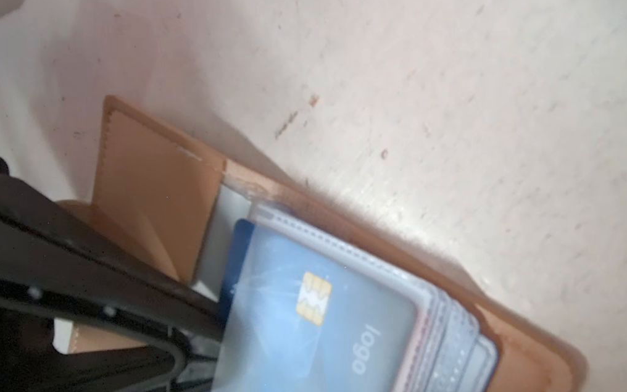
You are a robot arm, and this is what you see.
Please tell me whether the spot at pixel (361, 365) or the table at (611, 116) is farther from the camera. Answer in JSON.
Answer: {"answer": "spot at pixel (361, 365)"}
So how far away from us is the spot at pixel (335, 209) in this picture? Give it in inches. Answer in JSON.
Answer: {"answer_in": 4.3}
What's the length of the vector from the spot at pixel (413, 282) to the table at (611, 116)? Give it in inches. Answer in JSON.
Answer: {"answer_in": 1.9}
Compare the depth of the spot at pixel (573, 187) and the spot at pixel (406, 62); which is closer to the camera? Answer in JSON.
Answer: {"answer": "spot at pixel (573, 187)"}
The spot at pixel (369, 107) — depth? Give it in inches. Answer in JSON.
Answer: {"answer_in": 3.9}
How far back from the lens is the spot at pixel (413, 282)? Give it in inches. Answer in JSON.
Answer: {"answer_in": 3.4}
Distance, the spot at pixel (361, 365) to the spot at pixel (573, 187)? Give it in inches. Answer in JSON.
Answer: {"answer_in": 2.3}
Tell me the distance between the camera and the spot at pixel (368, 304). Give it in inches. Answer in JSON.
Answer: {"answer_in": 3.6}
